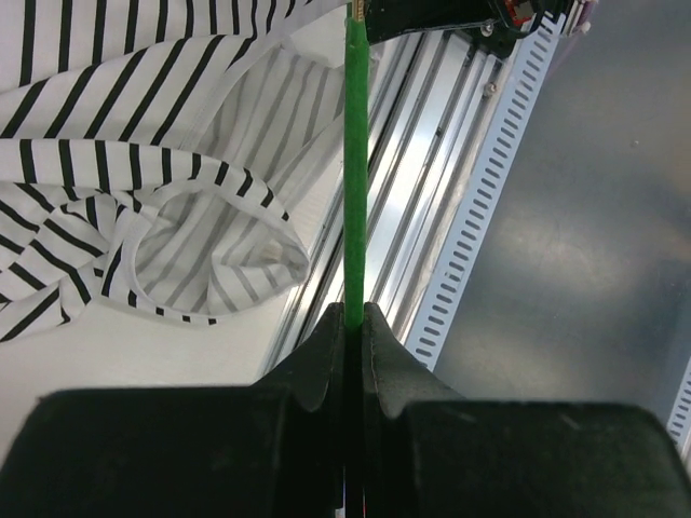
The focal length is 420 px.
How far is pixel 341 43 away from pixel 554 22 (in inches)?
9.30

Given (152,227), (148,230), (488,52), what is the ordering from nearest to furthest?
1. (148,230)
2. (152,227)
3. (488,52)

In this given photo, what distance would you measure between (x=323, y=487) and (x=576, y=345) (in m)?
0.48

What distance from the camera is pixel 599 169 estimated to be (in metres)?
0.46

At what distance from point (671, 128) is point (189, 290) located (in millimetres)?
553

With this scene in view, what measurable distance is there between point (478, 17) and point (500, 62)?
0.24 m

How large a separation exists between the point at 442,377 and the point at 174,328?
0.25 meters

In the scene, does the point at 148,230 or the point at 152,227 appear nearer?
the point at 148,230

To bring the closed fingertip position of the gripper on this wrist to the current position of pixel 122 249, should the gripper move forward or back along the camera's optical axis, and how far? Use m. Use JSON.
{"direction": "forward", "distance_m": 0.133}

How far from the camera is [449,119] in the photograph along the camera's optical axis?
1.311ft

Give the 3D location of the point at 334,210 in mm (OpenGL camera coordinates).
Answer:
(-15, 43, -369)

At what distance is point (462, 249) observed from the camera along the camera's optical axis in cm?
41.0

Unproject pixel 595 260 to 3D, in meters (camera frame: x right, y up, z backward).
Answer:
(0.271, -0.001, -0.464)

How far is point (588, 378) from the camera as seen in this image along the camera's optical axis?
473 millimetres

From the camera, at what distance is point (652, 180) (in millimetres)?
482

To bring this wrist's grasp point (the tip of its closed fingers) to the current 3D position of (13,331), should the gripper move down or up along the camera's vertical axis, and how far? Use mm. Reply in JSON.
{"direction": "down", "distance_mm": 32}

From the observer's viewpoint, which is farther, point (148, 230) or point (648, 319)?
point (648, 319)

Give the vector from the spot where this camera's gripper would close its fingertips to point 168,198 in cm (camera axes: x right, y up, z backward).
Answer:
(-12.5, 6.1, -13.7)

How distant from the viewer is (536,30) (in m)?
0.42

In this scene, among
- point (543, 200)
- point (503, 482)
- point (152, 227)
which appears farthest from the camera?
point (543, 200)

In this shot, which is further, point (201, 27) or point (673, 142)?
point (673, 142)

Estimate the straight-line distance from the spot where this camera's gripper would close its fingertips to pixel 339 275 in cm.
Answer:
22.6

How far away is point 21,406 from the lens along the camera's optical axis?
302 mm

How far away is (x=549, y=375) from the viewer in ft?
1.49

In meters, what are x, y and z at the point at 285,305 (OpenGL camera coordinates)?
(-0.056, -0.039, -0.361)

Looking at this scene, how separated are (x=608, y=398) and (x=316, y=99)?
1.513ft

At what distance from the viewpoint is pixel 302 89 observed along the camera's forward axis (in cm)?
35.2
